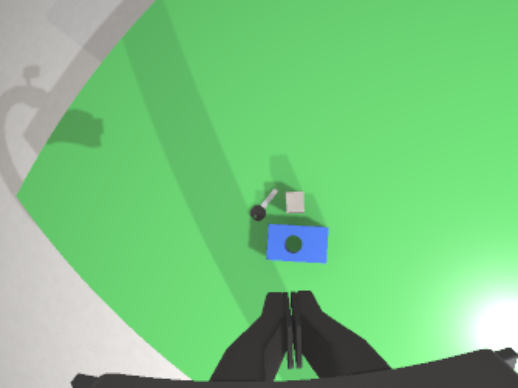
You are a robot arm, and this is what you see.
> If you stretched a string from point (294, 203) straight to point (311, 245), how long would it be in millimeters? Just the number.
59
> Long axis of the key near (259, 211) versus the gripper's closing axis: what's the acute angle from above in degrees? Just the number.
49
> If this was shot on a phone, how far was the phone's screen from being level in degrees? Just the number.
11
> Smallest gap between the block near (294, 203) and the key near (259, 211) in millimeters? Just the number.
14
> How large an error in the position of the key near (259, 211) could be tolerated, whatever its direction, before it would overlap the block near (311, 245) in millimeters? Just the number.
14
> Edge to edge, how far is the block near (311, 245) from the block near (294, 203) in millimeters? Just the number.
16
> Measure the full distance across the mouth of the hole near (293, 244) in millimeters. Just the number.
24
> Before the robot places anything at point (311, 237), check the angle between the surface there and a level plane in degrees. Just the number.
0
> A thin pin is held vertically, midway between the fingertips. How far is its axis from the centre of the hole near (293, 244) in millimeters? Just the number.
23
